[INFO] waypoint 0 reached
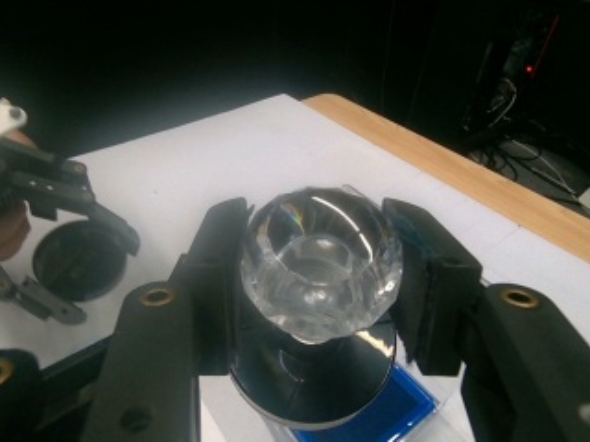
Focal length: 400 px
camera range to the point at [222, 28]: 3.7 feet
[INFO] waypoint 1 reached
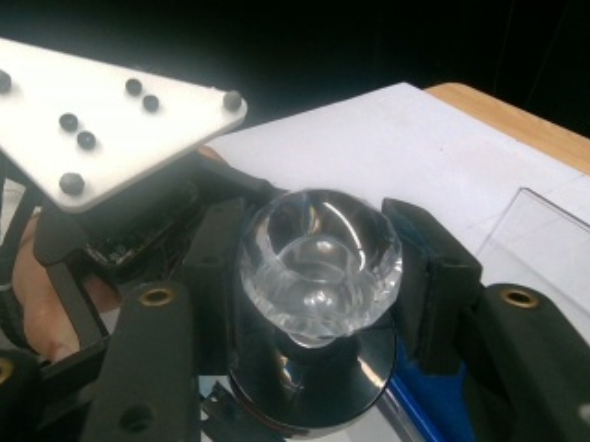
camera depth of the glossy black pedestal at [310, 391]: 0.3 feet
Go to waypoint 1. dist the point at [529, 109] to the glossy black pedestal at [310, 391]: 5.3 feet
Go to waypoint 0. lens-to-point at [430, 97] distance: 5.0 feet
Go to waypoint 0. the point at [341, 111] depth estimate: 2.1 feet
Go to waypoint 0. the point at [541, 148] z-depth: 6.1 feet
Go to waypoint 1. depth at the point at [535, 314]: 0.2 feet
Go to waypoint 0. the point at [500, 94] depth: 5.9 feet
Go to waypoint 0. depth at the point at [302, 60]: 4.6 feet
